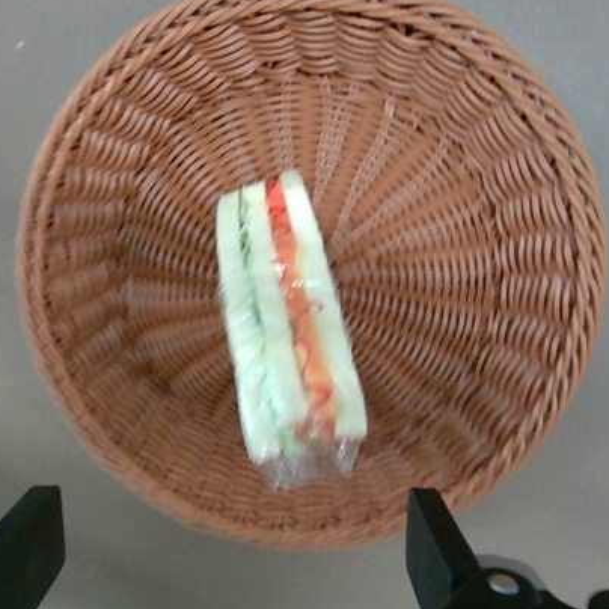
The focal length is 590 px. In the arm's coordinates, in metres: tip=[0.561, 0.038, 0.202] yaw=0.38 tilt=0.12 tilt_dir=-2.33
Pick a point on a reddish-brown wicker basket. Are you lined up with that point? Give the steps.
Reddish-brown wicker basket: pixel (52, 243)
Going straight down, the gripper lands at: (274, 394)
Gap right in the image ~ -0.124 m
Gap up in the image ~ 0.055 m
Image right, in the arm's axes = (cos(yaw), sin(yaw)) = (cos(0.38), sin(0.38)) = (0.929, 0.371)
Image up, in the arm's axes = (-sin(yaw), cos(yaw)) = (-0.371, 0.929)
Move = gap right * image right + gap up * image up = -0.124 * (0.929, 0.371) + 0.055 * (-0.371, 0.929) = (-0.136, 0.005) m
Goal = tip + move = (0.561, 0.038) + (-0.136, 0.005) = (0.425, 0.043) m
Distance to move = sqrt((-0.136)**2 + 0.005**2) = 0.136 m
Lined up (within 0.02 m)? 0.136 >= 0.02, so no
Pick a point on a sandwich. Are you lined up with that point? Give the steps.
Sandwich: pixel (287, 341)
Going straight down, the gripper lands at: (274, 394)
Gap right in the image ~ 0.004 m
Gap up in the image ~ 0.018 m
Image right, in the arm's axes = (cos(yaw), sin(yaw)) = (cos(0.38), sin(0.38)) = (0.929, 0.371)
Image up, in the arm's axes = (-sin(yaw), cos(yaw)) = (-0.371, 0.929)
Move = gap right * image right + gap up * image up = 0.004 * (0.929, 0.371) + 0.018 * (-0.371, 0.929) = (-0.003, 0.018) m
Goal = tip + move = (0.561, 0.038) + (-0.003, 0.018) = (0.558, 0.056) m
Distance to move = sqrt((-0.003)**2 + 0.018**2) = 0.018 m
Lined up (within 0.02 m)? 0.018 < 0.02, so yes
